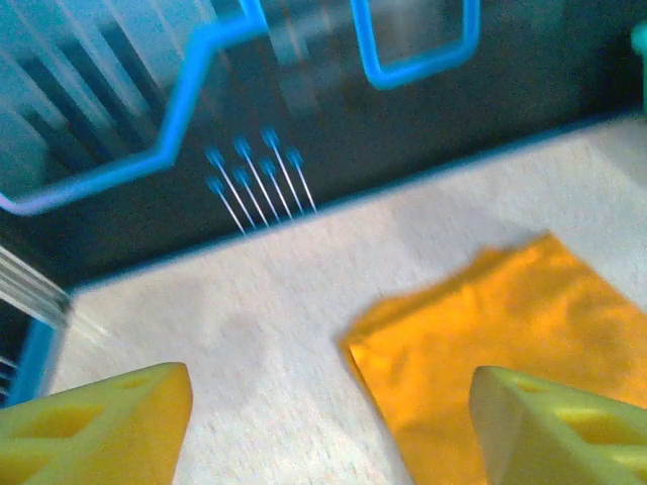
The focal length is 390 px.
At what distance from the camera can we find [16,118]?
1.345 feet

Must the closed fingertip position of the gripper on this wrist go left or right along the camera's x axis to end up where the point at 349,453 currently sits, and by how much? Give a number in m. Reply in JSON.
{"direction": "right", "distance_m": 0.022}

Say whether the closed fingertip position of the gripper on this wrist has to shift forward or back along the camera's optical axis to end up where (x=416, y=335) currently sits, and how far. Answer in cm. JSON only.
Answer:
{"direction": "forward", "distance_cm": 30.4}

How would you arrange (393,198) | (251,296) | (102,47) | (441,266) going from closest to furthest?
(102,47) < (441,266) < (251,296) < (393,198)

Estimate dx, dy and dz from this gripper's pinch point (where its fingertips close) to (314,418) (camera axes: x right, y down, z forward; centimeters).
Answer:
(-1.0, 13.8, 28.8)

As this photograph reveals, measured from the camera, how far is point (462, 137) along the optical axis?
0.532m

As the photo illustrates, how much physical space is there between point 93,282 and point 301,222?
34.0 centimetres

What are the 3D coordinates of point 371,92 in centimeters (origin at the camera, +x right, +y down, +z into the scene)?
(5.6, -17.6, 46.1)

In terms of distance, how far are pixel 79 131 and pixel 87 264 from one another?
0.748 ft

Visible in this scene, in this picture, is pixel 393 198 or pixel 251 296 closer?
pixel 251 296

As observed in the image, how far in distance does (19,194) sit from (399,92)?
477mm

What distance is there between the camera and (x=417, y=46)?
1.414ft

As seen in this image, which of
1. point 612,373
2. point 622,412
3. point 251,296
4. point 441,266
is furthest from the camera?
point 251,296

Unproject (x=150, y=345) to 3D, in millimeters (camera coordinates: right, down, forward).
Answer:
(-217, 129, 490)

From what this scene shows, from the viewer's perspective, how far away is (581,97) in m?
0.517

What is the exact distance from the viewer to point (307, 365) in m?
0.419

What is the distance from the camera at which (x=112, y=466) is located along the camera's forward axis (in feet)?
0.208

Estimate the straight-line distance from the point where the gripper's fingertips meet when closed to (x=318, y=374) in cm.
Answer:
33.2

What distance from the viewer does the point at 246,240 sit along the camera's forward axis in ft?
1.836

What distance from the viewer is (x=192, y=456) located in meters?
0.389

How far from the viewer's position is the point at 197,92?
0.425 metres

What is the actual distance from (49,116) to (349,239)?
364 mm

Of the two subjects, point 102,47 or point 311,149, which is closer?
point 102,47

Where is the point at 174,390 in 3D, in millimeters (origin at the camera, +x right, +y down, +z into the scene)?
(-33, 33, 86)

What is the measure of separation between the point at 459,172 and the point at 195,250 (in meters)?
0.392

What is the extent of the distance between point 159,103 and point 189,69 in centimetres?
5.3

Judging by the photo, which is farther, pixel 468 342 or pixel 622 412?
pixel 468 342
